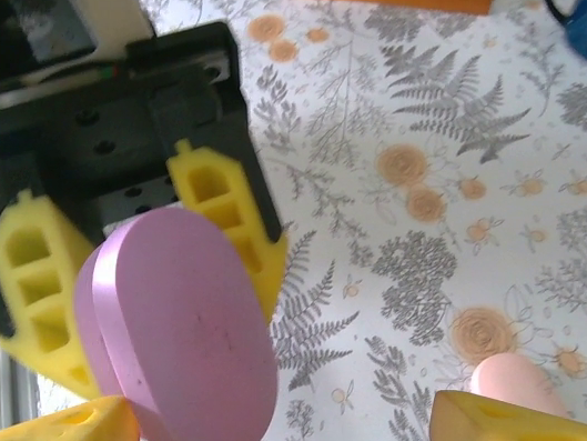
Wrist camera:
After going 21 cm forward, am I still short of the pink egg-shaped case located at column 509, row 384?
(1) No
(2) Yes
1
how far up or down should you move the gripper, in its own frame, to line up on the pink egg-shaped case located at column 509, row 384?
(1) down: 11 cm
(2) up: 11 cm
1
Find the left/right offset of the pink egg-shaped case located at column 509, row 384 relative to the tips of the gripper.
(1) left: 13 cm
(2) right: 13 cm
2
